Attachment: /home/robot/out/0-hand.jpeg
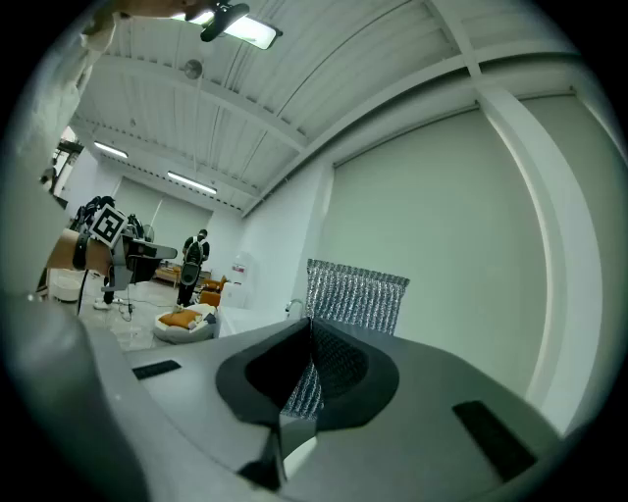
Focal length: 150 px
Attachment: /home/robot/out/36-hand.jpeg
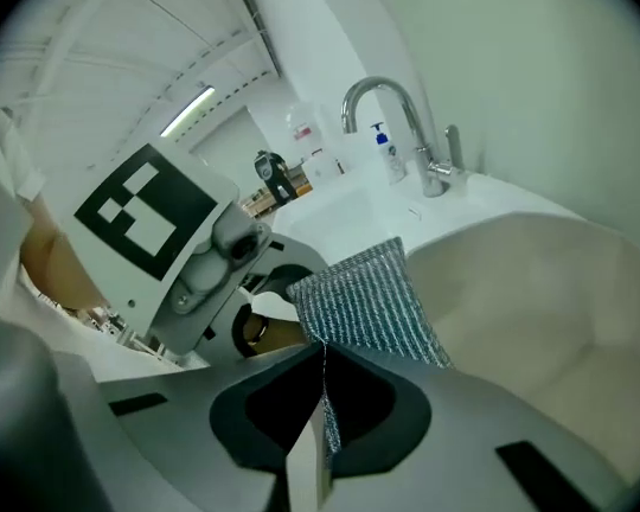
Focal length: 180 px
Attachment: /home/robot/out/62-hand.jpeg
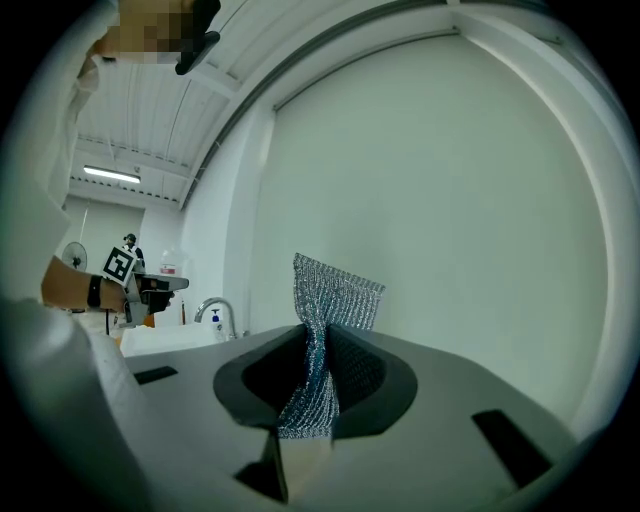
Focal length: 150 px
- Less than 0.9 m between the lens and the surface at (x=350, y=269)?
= yes
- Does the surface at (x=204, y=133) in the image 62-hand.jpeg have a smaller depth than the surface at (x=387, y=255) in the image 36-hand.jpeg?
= no
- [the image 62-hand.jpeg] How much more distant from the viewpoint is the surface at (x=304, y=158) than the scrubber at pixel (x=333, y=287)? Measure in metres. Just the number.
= 0.56
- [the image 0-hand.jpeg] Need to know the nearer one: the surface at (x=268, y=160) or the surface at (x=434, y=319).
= surface at (x=434, y=319)
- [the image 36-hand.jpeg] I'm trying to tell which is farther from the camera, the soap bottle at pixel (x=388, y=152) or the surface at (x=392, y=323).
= soap bottle at pixel (x=388, y=152)
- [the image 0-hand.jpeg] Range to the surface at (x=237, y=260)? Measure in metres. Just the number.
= 2.09
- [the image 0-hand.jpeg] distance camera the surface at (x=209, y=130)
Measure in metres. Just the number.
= 1.63
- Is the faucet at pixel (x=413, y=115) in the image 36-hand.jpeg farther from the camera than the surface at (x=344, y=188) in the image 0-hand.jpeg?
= no
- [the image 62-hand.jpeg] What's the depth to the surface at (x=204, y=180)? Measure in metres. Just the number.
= 1.63
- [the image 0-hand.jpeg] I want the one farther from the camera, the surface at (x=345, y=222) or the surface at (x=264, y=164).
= surface at (x=264, y=164)
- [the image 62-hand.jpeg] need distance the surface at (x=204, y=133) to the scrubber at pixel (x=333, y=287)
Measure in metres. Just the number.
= 2.56
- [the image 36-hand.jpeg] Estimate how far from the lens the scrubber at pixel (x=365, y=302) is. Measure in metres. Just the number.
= 0.12
